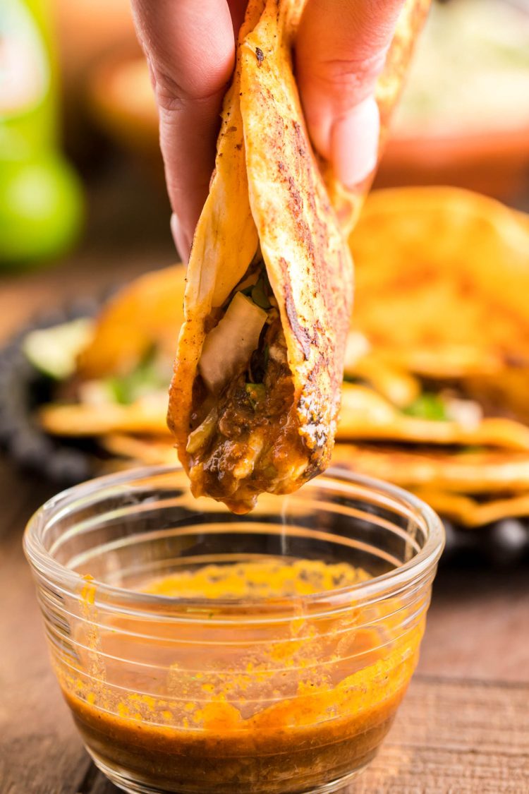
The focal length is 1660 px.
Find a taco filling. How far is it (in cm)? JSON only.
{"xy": [246, 399], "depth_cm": 33.3}
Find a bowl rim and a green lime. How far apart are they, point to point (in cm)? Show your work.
Bowl rim: at (314, 598), depth: about 32.5 cm
Green lime: at (58, 347), depth: about 61.3 cm
Offset in the image plane: about 10.3 cm
Depth offset = 61.3 - 32.5 = 28.8 cm
Distance = sqrt(offset in the image plane^2 + depth offset^2) = sqrt(10.3^2 + 28.8^2) = 30.6 cm
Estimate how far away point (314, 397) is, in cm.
32.2
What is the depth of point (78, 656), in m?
0.343
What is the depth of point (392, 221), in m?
0.614
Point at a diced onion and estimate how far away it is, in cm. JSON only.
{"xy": [230, 341], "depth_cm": 33.3}
